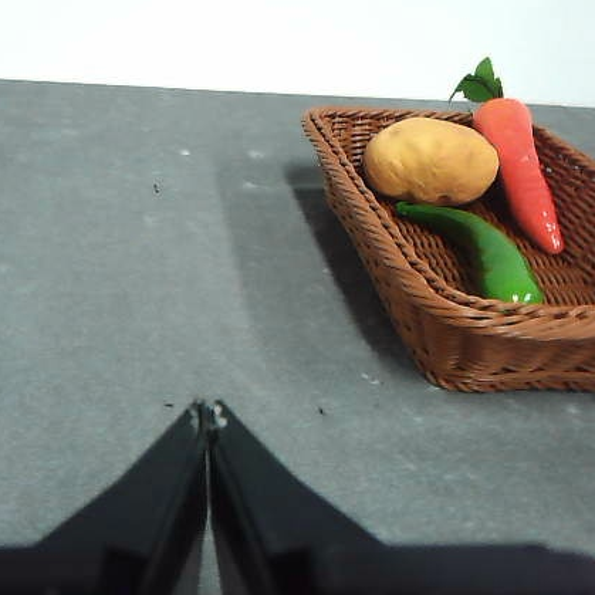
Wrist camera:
which one closer to gripper, the pepper located at (504, 273) or the brown wicker basket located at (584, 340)? Answer: The brown wicker basket
